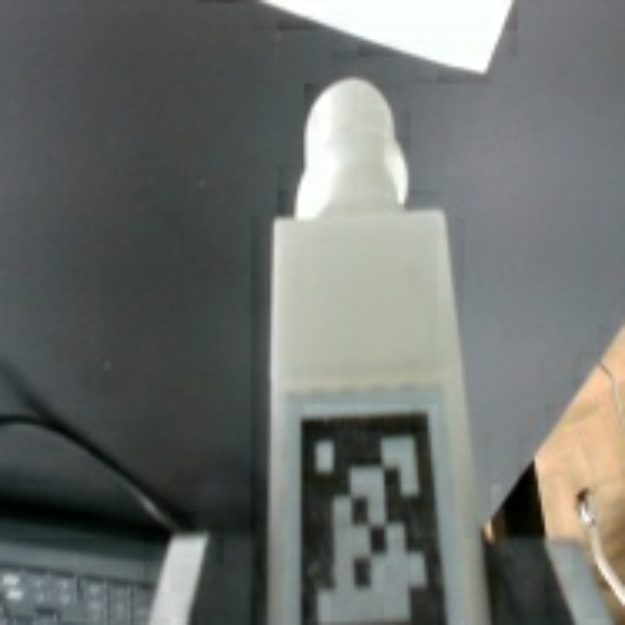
Question: Is the surface at x=58, y=11 more in the foreground than the surface at x=619, y=559? Return a boolean.
Answer: true

Question: What's the range from the camera to the surface at x=503, y=315?
Answer: 0.291 m.

Question: what depth is the surface at x=503, y=65 at
Answer: About 0.212 m.

Question: How far away does the surface at x=138, y=198 sit from the point where this was shot?
Answer: Maybe 0.250 m.

Question: The surface at x=503, y=315 to the surface at x=58, y=11, how far?
Answer: 0.230 m

Question: Compute the depth of the surface at x=569, y=68 in camera coordinates.
Answer: Roughly 0.213 m from the viewpoint.

Question: how about the surface at x=145, y=489, is it farther than 0.69 m from the camera
Return a boolean.
Answer: false

